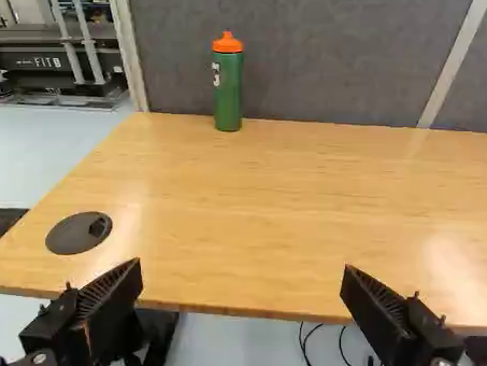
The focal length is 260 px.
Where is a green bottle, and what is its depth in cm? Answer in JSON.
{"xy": [227, 65], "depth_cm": 58.7}
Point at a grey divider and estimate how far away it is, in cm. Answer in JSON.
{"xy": [346, 25], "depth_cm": 63.0}
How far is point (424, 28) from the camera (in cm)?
61.9
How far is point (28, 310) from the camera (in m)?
1.009
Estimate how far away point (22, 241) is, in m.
0.376
